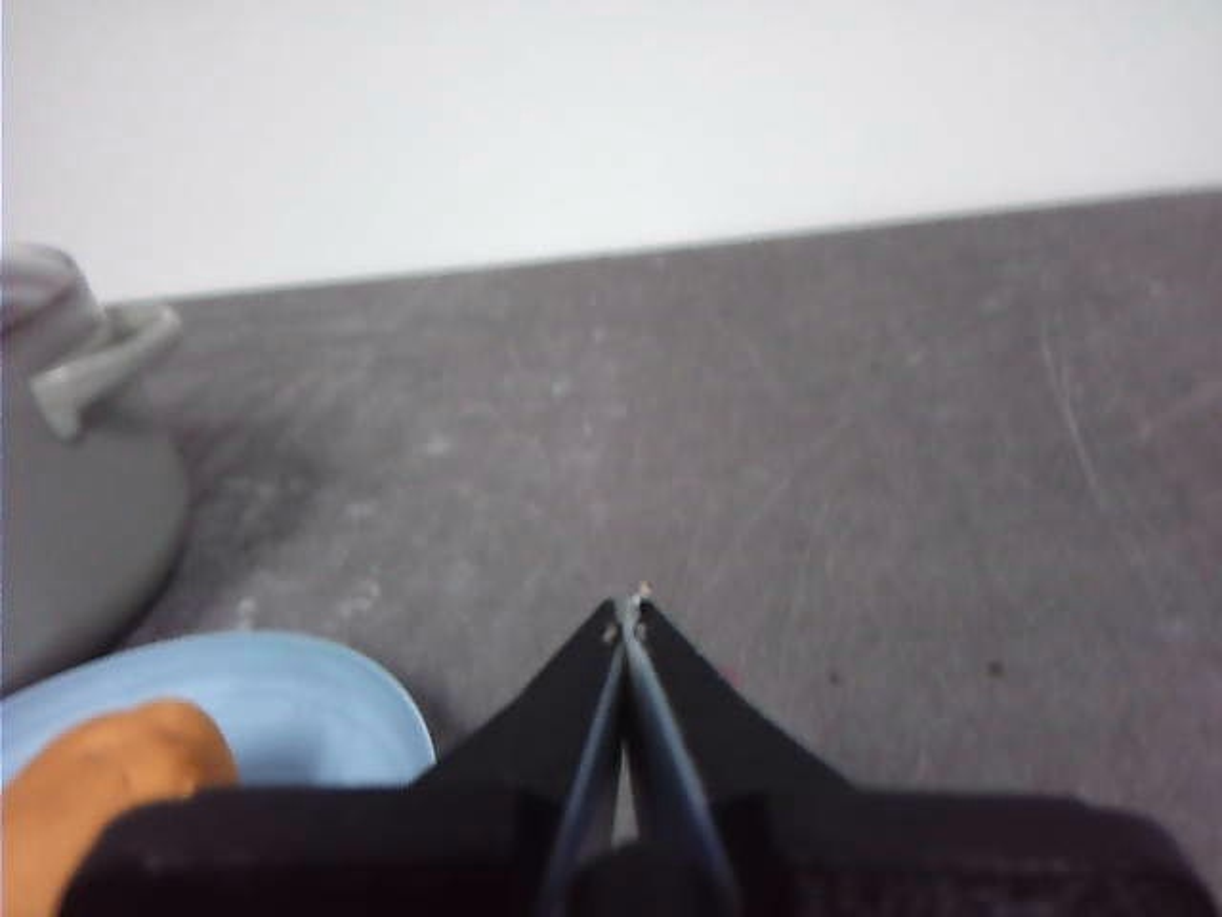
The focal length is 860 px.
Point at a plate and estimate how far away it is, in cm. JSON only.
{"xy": [308, 711], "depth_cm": 30.3}
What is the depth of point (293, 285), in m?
0.787
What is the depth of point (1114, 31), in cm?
64.0
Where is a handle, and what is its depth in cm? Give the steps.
Location: (146, 329)
Endpoints: (44, 416), (164, 303)
Span in the image = sqrt((164 - 44)**2 + (416 - 303)**2) = 165 px
Actual span ~ 6.6 cm
Depth = focal length * actual span / span in the image = 860 * 6.6 / 165 = 34.4 cm
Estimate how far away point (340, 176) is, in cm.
73.7
